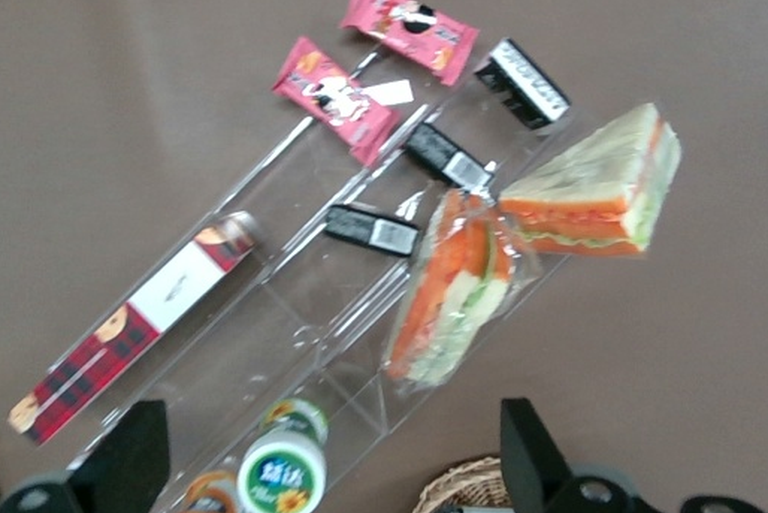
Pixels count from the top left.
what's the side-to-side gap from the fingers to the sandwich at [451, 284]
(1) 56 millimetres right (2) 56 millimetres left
1
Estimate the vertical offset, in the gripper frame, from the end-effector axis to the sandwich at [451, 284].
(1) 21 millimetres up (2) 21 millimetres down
2
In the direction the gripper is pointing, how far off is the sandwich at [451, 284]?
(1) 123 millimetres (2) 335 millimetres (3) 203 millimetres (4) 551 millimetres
3
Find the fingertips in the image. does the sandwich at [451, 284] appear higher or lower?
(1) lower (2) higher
2
